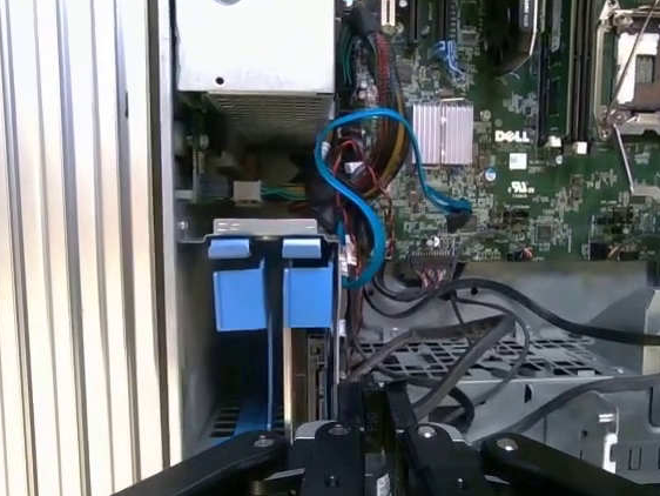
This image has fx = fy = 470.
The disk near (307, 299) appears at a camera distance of 202 mm.
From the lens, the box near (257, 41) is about 185 mm away.
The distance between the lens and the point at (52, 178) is 337 mm.
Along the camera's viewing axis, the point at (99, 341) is 347 mm out.
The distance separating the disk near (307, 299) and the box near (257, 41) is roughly 107 mm.
